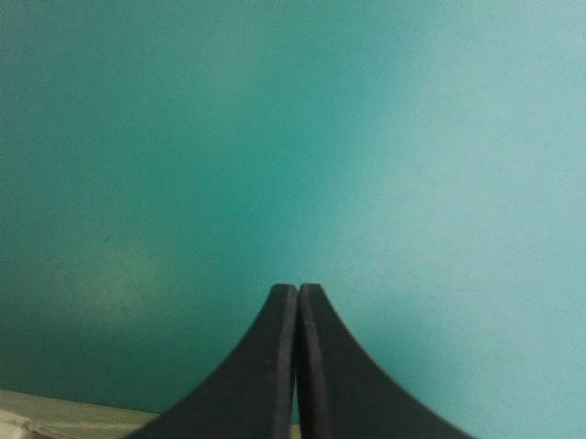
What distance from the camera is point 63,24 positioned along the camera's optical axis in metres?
0.376

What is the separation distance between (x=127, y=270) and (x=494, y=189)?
9.55 inches

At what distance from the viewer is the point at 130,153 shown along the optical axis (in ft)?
1.090

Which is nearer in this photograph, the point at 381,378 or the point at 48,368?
the point at 381,378

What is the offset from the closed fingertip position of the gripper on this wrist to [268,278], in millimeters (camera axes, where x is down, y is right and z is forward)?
(19, -16, 167)

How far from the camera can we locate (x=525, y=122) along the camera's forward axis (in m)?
0.276

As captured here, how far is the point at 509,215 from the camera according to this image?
0.871 feet

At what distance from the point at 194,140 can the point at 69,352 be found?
166mm

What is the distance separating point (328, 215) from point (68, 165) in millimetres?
201

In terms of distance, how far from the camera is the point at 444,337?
25.9 centimetres

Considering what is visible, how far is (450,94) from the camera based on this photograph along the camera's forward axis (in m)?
0.291

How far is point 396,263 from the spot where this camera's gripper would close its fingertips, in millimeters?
164

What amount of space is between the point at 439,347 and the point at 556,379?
0.197 ft

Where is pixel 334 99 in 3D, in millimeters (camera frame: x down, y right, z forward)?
(-67, 29, 308)

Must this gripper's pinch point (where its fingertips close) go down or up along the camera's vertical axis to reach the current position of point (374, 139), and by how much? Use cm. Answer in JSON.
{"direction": "up", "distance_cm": 7.1}

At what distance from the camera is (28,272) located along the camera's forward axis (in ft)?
1.072

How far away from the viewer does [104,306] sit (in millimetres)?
308

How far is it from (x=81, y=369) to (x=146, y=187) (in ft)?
0.416

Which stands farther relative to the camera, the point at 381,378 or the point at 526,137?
the point at 526,137

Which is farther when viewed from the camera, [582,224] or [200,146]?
[200,146]

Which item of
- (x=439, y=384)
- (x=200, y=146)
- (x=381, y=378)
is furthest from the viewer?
(x=200, y=146)

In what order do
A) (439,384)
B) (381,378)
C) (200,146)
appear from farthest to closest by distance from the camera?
(200,146) > (439,384) > (381,378)

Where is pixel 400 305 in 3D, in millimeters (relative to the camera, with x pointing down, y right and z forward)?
(64, 64, 268)

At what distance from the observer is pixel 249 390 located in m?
0.072

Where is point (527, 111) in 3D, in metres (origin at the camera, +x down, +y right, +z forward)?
(-0.053, 0.143, 0.277)

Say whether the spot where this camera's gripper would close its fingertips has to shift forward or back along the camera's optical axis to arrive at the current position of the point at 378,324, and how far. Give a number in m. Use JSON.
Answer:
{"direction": "forward", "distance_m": 0.146}

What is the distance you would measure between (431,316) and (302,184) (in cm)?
11.3
